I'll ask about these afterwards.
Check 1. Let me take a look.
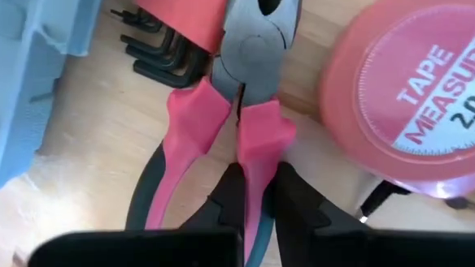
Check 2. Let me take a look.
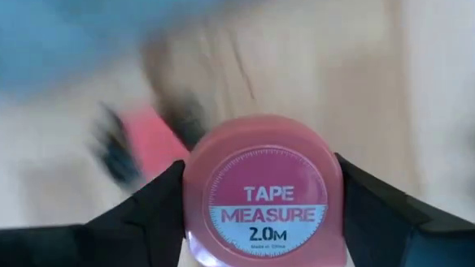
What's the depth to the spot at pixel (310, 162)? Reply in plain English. 8.7 centimeters from the camera.
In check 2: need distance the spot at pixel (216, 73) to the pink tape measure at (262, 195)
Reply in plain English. Close to 7.6 centimeters.
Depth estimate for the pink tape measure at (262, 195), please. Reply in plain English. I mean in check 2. The depth is 8.7 centimeters.
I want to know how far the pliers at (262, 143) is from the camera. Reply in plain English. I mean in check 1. Close to 9.2 centimeters.
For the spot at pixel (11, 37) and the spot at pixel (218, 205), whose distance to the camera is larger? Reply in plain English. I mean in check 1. The spot at pixel (11, 37).
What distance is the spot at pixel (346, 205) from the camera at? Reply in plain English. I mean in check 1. About 10.2 centimeters from the camera.
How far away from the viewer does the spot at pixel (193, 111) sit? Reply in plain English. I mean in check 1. Depth: 9.1 centimeters.
